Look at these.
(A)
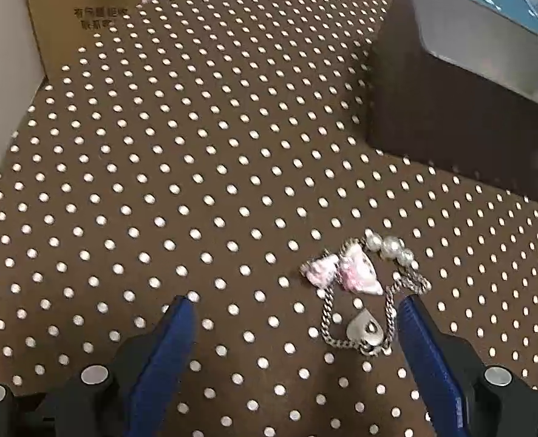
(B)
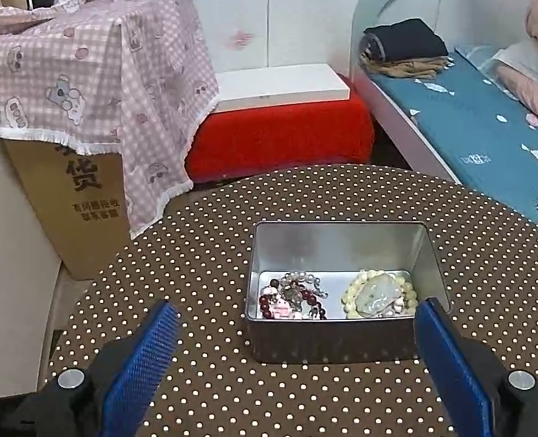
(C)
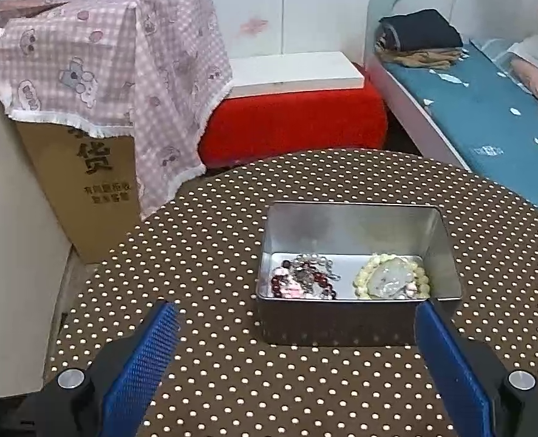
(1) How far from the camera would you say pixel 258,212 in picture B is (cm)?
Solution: 42.2 cm
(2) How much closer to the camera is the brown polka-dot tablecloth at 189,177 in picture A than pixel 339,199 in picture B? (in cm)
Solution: 25.9 cm
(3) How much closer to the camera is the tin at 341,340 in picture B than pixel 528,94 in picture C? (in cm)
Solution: 97.1 cm
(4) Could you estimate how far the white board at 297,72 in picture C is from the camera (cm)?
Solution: 141.8 cm
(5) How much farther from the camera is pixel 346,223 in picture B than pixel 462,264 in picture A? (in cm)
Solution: 13.3 cm
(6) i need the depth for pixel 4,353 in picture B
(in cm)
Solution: 78.4 cm
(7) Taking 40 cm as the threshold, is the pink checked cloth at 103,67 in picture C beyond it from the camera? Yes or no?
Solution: yes
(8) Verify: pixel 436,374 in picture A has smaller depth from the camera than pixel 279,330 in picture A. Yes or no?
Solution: yes
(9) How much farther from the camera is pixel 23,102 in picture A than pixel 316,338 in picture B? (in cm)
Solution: 63.9 cm
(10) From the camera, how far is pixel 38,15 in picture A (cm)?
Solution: 78.0 cm
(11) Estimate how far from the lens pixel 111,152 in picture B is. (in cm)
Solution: 86.5 cm
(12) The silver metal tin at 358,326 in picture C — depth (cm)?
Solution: 26.0 cm
